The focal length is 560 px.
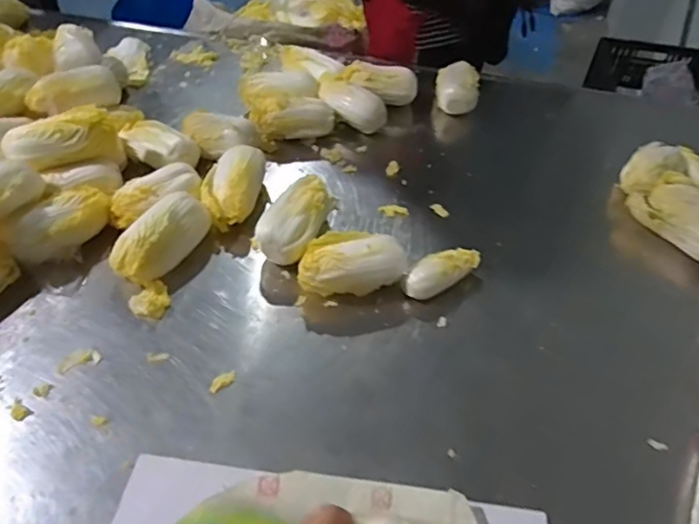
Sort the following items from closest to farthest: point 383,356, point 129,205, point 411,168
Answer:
point 383,356, point 129,205, point 411,168

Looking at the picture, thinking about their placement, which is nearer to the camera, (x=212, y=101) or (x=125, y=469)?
(x=125, y=469)

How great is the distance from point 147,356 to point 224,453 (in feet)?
0.517

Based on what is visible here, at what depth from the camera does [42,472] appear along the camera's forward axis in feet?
1.942

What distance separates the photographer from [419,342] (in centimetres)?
71.1

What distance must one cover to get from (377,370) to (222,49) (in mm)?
835

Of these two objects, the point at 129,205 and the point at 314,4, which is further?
the point at 314,4

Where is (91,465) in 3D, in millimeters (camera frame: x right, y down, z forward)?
(-274, 217, 597)

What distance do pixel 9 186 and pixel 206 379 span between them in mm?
365

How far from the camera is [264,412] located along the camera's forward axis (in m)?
0.655

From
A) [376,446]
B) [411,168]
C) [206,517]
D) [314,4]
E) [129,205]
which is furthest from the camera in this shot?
[314,4]

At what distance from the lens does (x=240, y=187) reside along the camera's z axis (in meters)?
0.805

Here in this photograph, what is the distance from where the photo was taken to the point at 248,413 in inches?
25.71

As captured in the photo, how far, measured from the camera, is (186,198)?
781 mm

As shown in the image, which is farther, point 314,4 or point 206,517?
point 314,4

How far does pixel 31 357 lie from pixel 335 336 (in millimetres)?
370

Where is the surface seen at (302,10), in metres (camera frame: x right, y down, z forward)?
(-0.114, -0.611, 1.357)

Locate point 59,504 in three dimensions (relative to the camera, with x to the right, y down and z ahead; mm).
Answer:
(-295, 247, 570)

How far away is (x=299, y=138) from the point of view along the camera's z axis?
977mm

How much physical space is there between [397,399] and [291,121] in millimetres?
514

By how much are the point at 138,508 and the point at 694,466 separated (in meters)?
0.592

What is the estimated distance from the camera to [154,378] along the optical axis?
671 mm

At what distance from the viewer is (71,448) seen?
1.990ft
